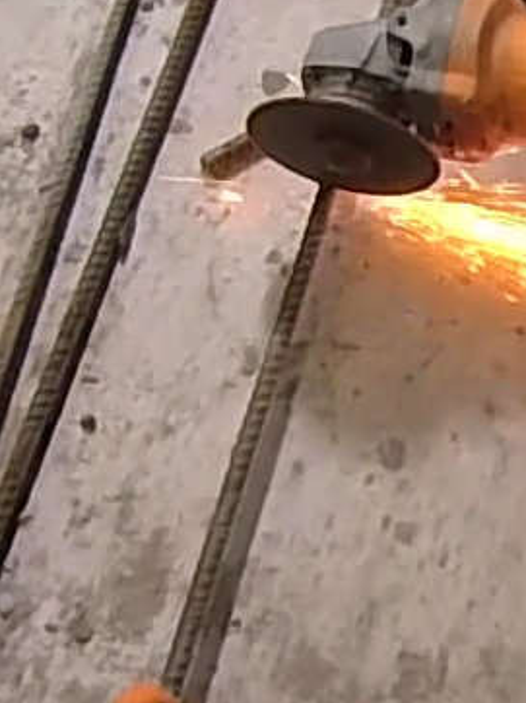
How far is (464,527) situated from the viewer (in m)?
0.524

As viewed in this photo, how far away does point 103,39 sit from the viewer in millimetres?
611

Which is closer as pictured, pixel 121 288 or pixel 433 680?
pixel 433 680

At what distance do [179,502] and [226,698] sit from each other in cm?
8.6

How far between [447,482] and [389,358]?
6.5 centimetres

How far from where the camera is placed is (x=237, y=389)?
0.549 m

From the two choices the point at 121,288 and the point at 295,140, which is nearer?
the point at 295,140

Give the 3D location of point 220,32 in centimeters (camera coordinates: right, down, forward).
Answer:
(-2.3, -17.5, 61.8)

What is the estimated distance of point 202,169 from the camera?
581 mm

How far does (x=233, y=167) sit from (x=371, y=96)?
10.7 centimetres

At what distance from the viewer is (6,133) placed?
0.594 metres

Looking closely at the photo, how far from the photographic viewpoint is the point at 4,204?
58.1 cm

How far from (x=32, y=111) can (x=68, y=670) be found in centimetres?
27.8

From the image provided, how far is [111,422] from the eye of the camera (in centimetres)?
54.4

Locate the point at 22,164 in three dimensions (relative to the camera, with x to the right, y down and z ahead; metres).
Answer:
(-0.122, -0.096, 0.588)

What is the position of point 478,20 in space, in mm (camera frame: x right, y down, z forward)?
(92, -141, 474)

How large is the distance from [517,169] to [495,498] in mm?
155

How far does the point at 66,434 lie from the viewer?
1.781ft

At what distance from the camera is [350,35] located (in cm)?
50.1

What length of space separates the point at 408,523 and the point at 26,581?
0.171 m
